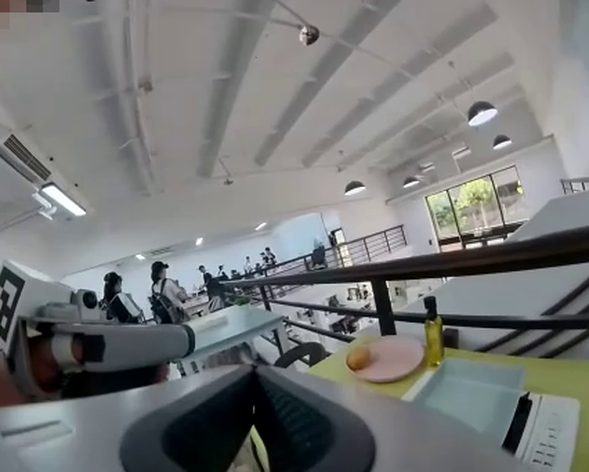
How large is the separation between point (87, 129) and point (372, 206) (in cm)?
713.4

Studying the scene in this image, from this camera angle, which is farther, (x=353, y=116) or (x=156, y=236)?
(x=353, y=116)

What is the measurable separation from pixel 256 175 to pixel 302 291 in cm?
318.4

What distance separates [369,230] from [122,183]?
21.668 feet

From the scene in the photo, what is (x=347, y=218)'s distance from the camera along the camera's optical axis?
246.42 inches

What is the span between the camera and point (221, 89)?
2.57 meters

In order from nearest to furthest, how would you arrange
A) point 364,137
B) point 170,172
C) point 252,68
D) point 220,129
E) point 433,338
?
point 433,338
point 252,68
point 220,129
point 170,172
point 364,137

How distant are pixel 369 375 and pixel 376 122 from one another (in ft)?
17.98

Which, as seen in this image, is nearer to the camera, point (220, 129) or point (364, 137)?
point (220, 129)

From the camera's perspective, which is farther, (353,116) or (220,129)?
(353,116)

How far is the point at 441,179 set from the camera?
5.91 metres

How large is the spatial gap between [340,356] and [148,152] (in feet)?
11.77

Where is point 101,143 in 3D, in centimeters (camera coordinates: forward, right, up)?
(211.6, -266.8, 144.3)

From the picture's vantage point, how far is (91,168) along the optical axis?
93.02 inches

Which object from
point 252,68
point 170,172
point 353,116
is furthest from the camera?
point 353,116

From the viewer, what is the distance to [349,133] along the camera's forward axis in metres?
4.86

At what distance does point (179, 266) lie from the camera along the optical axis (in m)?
4.59

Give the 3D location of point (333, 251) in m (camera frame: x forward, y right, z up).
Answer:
(6.184, 1.169, -0.437)

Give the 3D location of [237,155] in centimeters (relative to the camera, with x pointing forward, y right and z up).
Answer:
(458.8, -127.5, 188.3)

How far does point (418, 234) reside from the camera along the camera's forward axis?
259.70 inches

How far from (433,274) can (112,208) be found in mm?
5001

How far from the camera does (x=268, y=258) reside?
538.0 centimetres

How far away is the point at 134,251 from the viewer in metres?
3.50
